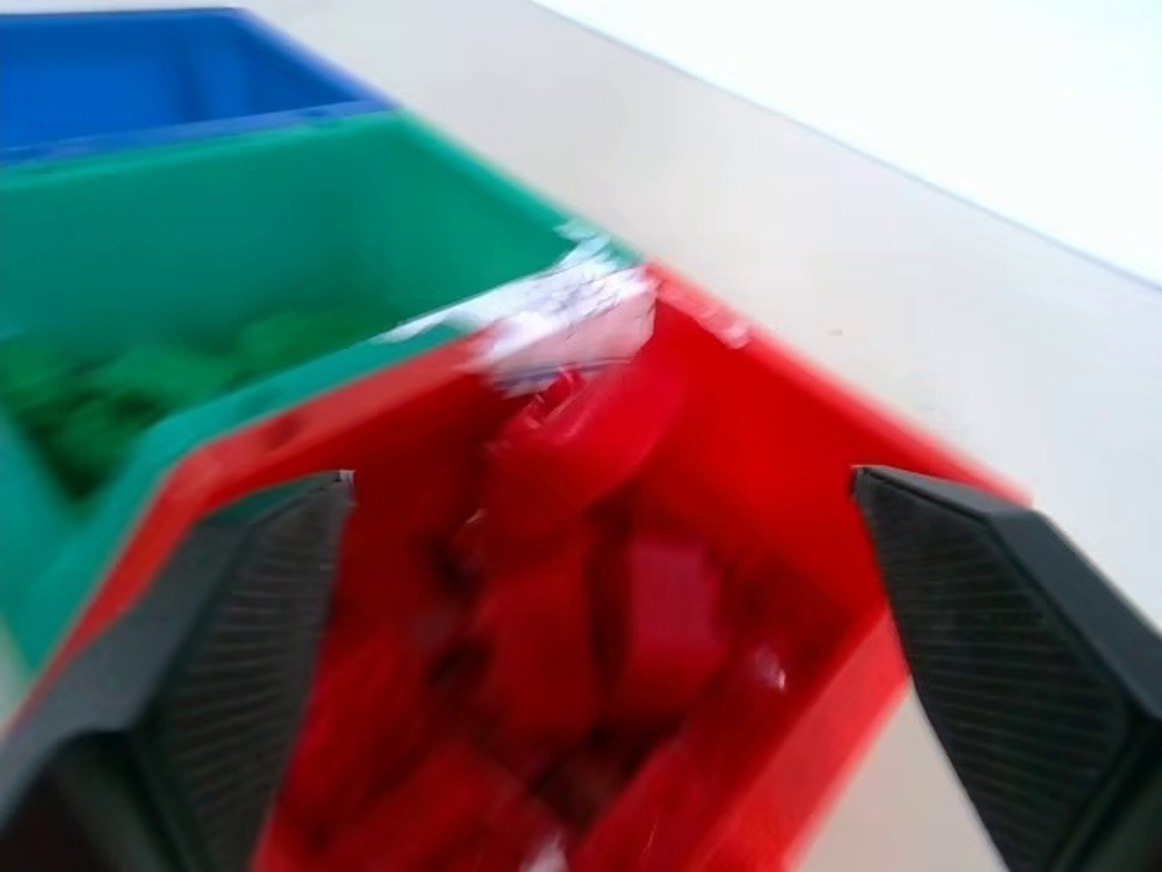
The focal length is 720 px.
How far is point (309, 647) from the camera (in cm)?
8.2
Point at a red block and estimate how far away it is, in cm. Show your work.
Location: (663, 582)
Endpoints: (608, 630), (720, 624)
Size in pixels = √((720 − 608)² + (630 − 624)²) = 112 px
Real size ≈ 2.7 cm
Distance = focal length × real size ÷ size in pixels = 720 × 2.7 ÷ 112 = 17.4 cm
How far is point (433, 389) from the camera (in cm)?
15.7
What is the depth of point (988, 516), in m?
0.07
